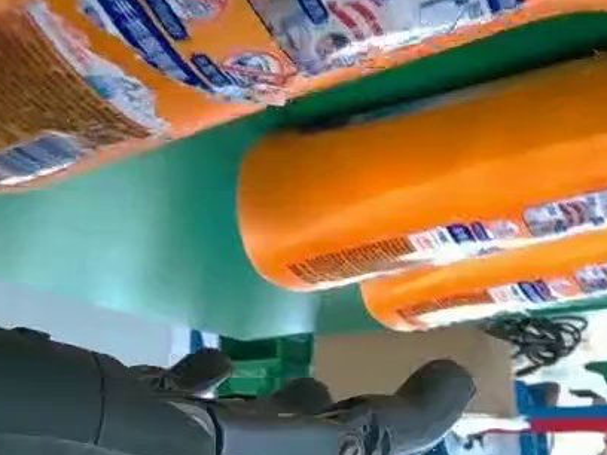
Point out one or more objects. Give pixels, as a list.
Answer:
- orange bottles [505, 199]

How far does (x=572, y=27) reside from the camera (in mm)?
247

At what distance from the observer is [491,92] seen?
26.0 centimetres

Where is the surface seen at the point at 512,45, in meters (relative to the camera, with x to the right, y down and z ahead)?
(0.083, -0.073, 0.257)

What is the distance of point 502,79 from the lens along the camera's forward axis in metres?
0.267

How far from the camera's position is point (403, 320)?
0.400 meters

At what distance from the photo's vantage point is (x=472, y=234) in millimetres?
270

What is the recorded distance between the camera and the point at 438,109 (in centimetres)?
26.7

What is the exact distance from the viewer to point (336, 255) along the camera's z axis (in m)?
0.287

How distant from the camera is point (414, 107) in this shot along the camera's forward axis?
27.4cm
